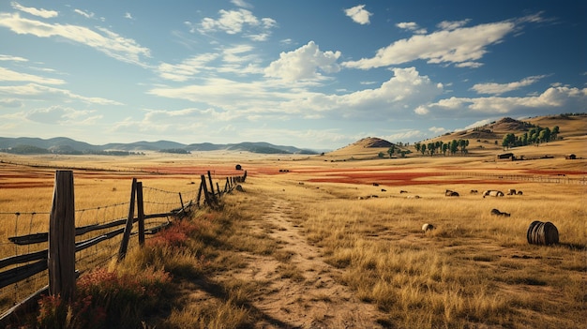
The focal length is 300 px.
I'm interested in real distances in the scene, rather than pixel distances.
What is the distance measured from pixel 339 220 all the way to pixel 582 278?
10.1 m

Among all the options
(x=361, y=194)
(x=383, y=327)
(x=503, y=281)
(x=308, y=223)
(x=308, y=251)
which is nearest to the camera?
(x=383, y=327)

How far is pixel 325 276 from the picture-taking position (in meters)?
8.48

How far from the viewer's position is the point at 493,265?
31.5 ft

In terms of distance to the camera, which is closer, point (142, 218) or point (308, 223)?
point (142, 218)

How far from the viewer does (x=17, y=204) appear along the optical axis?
1945 centimetres

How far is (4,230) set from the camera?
11039 millimetres

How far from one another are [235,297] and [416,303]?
4.01 m

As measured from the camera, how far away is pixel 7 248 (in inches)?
332

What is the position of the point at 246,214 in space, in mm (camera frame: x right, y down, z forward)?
(-2898, 3042, 18188)

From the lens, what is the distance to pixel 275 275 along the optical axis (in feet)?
28.2

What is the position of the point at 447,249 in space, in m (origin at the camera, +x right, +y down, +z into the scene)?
(5.95, 3.29, 11.45)

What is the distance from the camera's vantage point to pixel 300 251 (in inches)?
438

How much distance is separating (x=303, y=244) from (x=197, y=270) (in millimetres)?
5122

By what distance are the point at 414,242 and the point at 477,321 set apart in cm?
697

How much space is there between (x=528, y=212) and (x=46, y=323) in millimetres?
23138

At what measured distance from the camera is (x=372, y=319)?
6.04m

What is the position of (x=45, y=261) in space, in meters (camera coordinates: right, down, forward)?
(-4.53, 1.76, 5.42)

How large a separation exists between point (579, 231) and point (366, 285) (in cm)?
1205

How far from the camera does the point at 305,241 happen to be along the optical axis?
12797mm

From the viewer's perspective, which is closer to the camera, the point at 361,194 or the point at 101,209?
the point at 101,209

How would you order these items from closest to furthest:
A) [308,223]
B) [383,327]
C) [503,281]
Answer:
[383,327]
[503,281]
[308,223]

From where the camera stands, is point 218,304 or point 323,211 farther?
point 323,211
